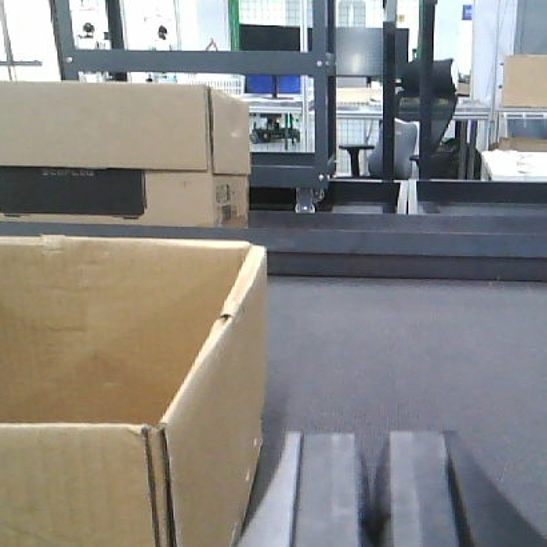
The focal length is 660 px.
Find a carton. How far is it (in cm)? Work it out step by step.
Pixel: (76, 152)
Endpoints: (91, 220), (95, 83)
Apparent size = sqrt((95 - 91)**2 + (220 - 83)**2) = 137 px
Actual size ~ 21.4 cm
Distance = focal length * actual size / apparent size = 660 * 21.4 / 137 = 103.1 cm
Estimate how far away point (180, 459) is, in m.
0.30
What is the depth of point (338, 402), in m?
0.69
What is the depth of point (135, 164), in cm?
103.4
